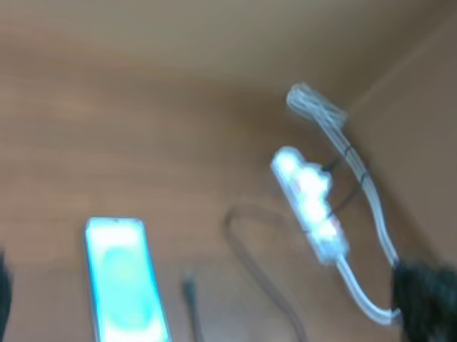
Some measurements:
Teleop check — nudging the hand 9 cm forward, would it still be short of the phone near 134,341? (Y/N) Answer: Y
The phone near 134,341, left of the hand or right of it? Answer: left
